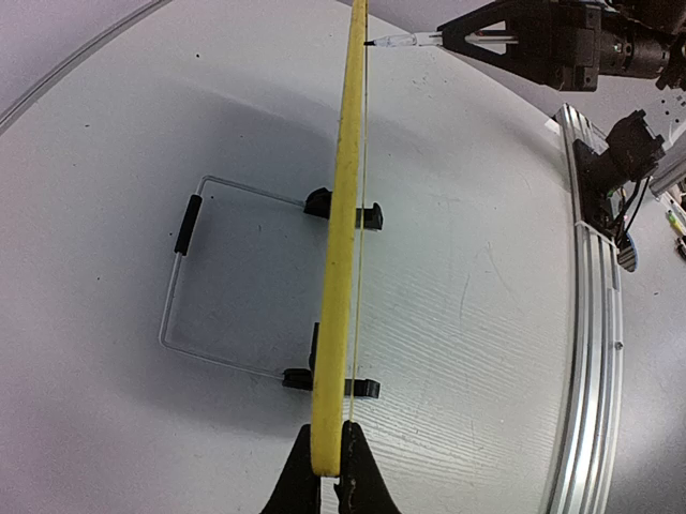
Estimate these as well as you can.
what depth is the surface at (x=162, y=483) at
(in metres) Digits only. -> 0.207
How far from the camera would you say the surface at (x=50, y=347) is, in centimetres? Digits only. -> 22.4
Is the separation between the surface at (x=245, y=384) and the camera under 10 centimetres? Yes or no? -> No.
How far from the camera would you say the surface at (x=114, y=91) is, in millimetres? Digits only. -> 352
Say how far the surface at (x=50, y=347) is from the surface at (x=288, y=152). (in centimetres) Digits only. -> 29.3
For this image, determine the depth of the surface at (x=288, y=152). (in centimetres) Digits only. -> 36.9
